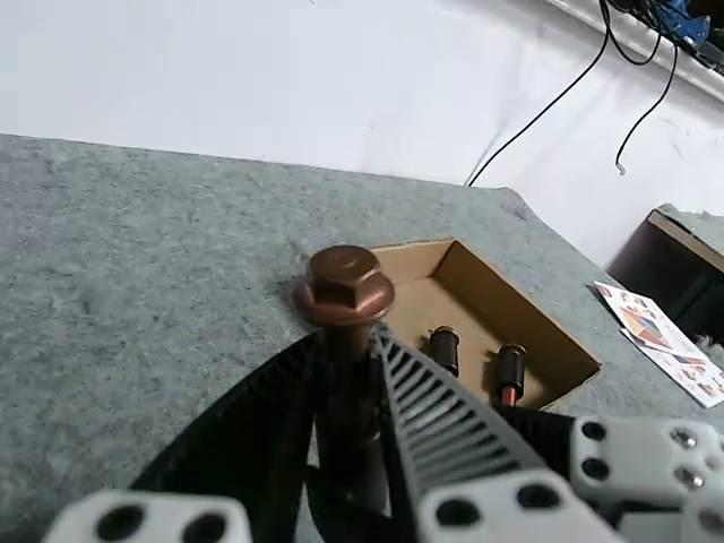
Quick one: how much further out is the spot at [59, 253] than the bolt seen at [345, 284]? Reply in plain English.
Roughly 7.8 inches.
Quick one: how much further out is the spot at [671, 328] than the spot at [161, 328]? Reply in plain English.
Roughly 11.7 inches.
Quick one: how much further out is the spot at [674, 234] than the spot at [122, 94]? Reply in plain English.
Roughly 24.4 inches.
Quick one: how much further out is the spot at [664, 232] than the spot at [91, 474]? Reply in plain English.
Roughly 33.8 inches.
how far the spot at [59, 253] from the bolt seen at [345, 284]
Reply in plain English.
Approximately 10.4 inches.
